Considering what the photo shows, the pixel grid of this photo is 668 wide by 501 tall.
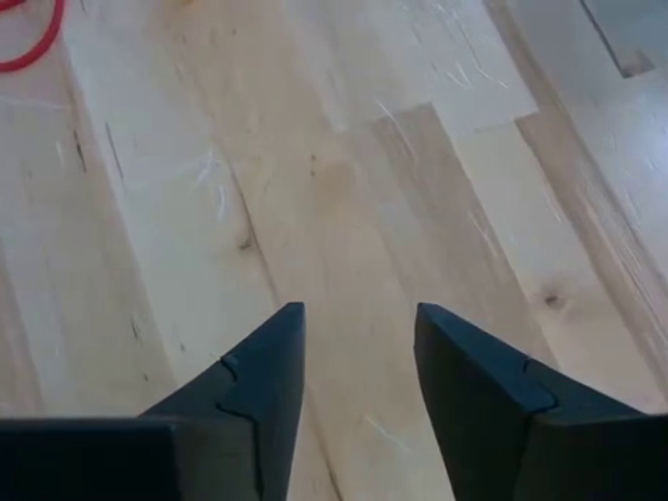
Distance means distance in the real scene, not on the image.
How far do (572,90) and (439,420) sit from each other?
0.561 ft

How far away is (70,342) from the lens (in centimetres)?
16.1

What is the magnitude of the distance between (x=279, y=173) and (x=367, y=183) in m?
0.035

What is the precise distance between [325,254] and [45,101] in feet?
0.419

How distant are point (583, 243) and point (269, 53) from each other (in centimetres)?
15.1

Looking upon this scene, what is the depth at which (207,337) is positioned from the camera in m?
0.165

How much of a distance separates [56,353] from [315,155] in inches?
4.75

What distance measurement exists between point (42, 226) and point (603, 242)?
0.220 metres

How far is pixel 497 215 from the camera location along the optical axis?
0.606ft

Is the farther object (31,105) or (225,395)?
(31,105)

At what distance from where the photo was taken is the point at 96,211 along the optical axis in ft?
0.561

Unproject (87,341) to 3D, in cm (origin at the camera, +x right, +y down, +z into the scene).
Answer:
(-8.9, 3.3, 16.1)

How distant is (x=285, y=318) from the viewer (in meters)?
0.095

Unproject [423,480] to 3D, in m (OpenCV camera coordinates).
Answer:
(0.032, 0.081, 0.161)

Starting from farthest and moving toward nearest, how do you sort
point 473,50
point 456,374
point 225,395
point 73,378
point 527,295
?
point 473,50 → point 527,295 → point 73,378 → point 456,374 → point 225,395

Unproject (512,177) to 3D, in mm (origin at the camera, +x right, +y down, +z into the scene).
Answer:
(73, -30, 189)

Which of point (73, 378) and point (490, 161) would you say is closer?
point (73, 378)

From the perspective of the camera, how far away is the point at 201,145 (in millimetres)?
180

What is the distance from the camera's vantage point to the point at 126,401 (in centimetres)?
15.8

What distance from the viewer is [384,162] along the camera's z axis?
0.608 ft

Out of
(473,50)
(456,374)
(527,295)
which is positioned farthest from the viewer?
(473,50)

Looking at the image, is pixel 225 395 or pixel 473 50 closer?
pixel 225 395

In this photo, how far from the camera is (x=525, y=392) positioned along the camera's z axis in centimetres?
6.6
